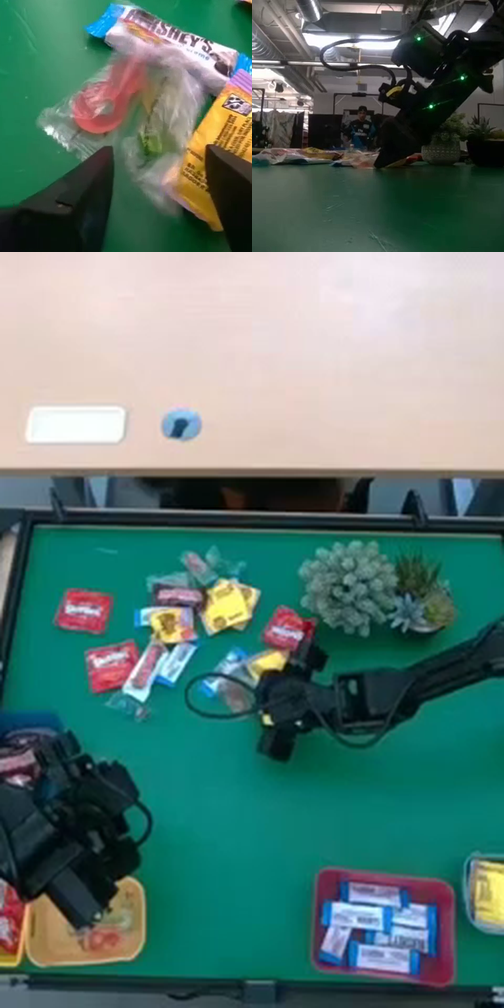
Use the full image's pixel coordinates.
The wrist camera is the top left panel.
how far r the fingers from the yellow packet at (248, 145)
3.8 centimetres.
